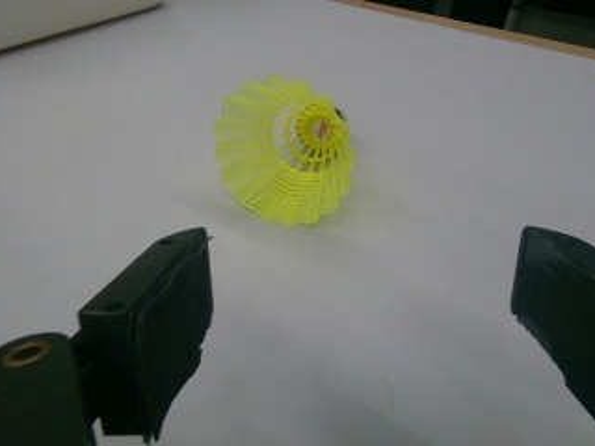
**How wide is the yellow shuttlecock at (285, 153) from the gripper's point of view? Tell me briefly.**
For the yellow shuttlecock at (285, 153), the width is 6.3 centimetres.

